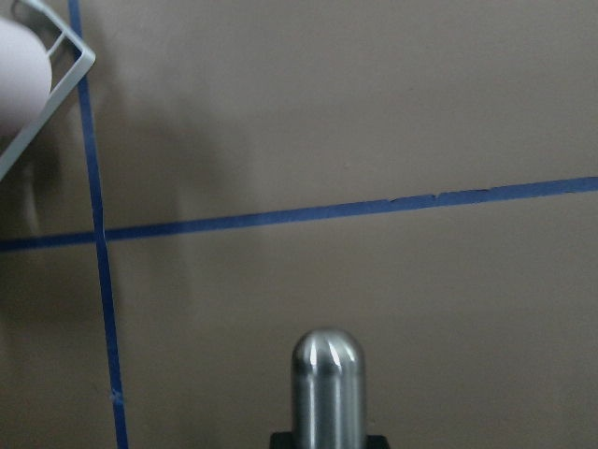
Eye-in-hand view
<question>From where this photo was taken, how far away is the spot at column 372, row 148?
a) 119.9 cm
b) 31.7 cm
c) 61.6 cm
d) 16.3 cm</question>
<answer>b</answer>
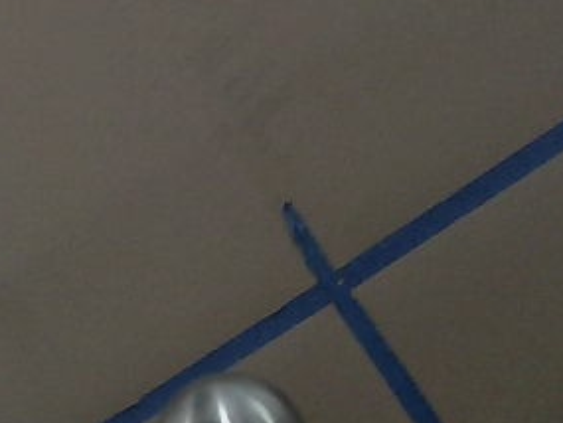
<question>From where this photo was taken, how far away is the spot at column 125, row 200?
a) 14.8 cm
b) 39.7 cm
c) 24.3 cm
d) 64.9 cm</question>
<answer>b</answer>
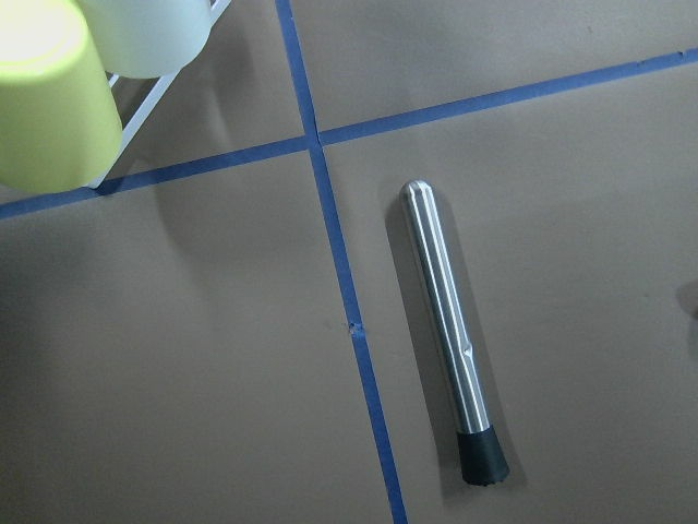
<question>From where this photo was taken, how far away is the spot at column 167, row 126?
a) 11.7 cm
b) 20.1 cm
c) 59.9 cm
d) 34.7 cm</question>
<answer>d</answer>
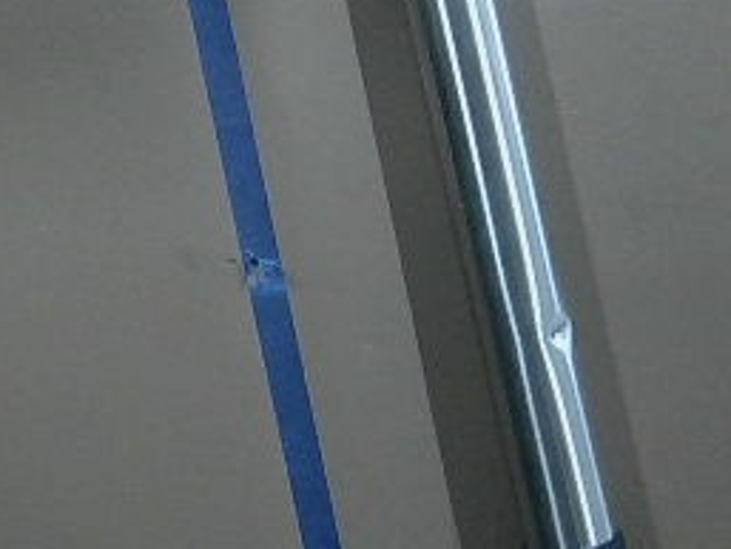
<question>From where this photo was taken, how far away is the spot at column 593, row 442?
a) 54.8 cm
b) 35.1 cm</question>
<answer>b</answer>
